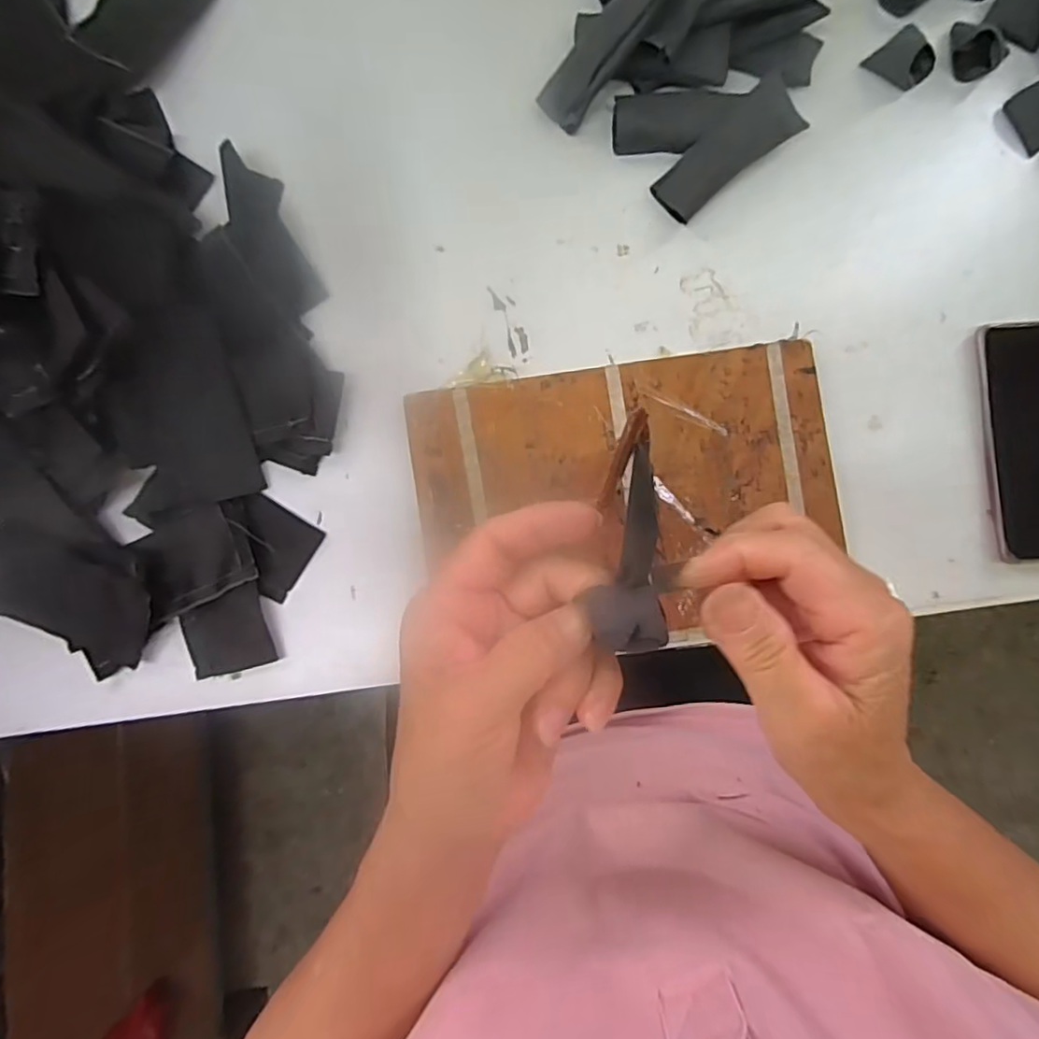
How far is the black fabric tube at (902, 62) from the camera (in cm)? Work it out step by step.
Endpoints: (871, 74), (922, 31)
Physical size ≈ 4.6 cm
Size in the image = √((922 - 871)² + (74 - 31)²) = 67 px
Focal length ≈ 610 px
Depth = focal length · physical size / size in the image = 610 · 4.6 / 67 = 41.9 cm
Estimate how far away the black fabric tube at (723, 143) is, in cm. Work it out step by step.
Endpoints: (657, 203), (790, 97)
Physical size ≈ 11.4 cm
Size in the image = √((790 - 657)² + (203 - 97)²) = 170 px
Depth = focal length · physical size / size in the image = 610 · 11.4 / 170 = 40.9 cm
